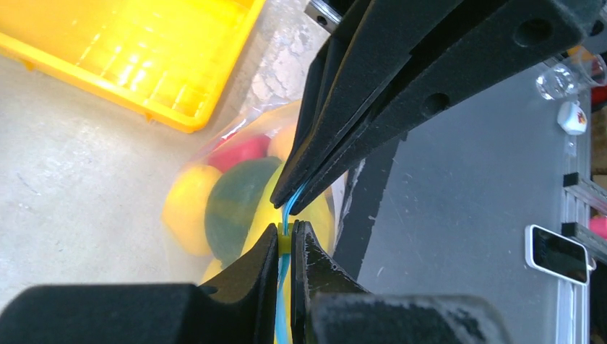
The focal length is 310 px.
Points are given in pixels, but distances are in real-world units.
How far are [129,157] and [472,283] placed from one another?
52.2 cm

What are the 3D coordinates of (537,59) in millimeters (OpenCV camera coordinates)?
(65, -31, 84)

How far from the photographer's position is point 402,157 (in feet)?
1.623

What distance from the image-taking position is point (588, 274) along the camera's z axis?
577mm

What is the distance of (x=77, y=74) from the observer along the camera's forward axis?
0.986 ft

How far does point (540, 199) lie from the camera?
1.956 ft

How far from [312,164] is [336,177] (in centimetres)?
1.1

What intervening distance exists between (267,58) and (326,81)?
0.353m

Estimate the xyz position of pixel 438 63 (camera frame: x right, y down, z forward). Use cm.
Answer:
(4.1, -3.3, 9.4)

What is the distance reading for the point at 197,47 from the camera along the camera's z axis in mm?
419

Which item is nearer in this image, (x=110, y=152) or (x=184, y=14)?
(x=110, y=152)

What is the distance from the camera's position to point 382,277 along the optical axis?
1.405ft

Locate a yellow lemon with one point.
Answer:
(186, 209)

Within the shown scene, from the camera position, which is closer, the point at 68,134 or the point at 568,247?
the point at 68,134

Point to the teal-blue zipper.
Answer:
(281,295)

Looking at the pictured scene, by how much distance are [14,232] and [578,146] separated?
99.5cm

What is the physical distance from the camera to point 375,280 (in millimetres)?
423

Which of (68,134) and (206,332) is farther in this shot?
(68,134)

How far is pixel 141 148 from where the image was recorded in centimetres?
36.3
